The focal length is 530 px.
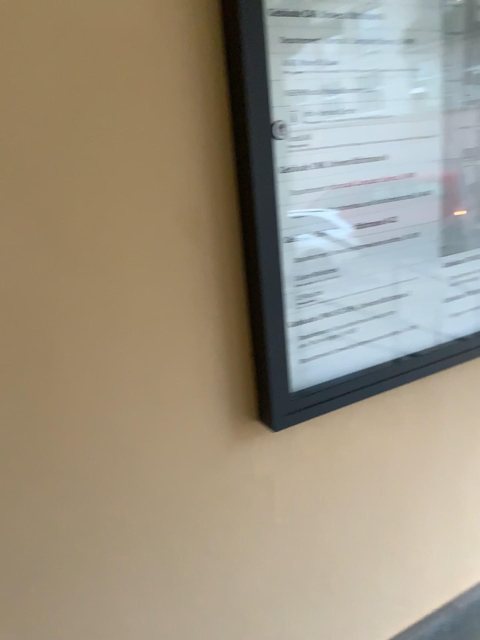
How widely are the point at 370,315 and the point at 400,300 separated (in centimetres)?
8

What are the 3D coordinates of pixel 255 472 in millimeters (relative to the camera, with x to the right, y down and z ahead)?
(34, 334, 1120)

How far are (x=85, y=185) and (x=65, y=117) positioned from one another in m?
0.10

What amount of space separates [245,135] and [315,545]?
0.95 m

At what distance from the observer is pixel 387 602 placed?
1441 millimetres

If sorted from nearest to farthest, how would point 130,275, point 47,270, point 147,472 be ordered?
point 47,270
point 130,275
point 147,472

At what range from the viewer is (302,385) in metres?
1.10

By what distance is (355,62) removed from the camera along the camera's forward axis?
39.8 inches

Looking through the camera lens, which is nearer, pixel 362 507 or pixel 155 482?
pixel 155 482

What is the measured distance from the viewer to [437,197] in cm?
114

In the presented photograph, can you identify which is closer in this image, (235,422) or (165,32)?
(165,32)

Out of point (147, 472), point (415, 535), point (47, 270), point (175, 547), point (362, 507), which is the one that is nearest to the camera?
point (47, 270)

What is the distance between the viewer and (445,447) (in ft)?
4.54

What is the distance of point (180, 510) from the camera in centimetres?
104

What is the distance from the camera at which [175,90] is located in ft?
2.84

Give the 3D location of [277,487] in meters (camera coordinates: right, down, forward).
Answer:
(0.08, 0.38, 1.16)

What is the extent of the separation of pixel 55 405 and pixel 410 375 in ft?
2.51

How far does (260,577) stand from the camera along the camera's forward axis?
1.19m

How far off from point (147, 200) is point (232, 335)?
0.30m

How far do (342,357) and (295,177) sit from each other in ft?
1.29

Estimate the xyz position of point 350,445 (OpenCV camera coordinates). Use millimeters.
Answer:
(259, 307, 1244)

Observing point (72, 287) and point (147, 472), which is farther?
point (147, 472)

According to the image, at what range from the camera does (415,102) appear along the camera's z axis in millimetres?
1067
